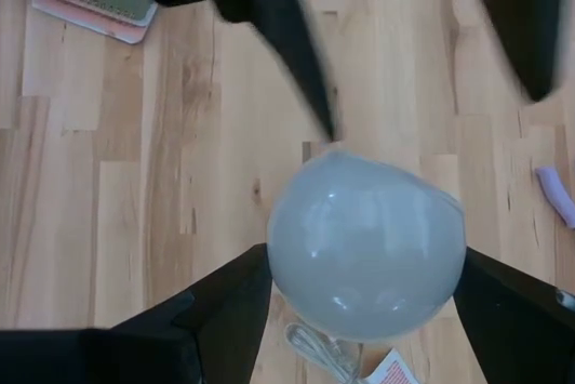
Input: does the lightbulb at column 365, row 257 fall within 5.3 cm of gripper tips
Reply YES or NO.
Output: YES.
